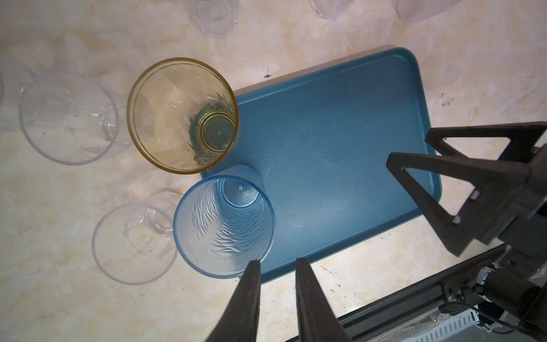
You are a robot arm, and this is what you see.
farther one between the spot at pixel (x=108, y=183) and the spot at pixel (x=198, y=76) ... The spot at pixel (x=108, y=183).
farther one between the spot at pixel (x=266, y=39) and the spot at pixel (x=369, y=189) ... The spot at pixel (x=369, y=189).
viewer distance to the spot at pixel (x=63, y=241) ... 26.7 cm.
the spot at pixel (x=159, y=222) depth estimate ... 28.3 cm.
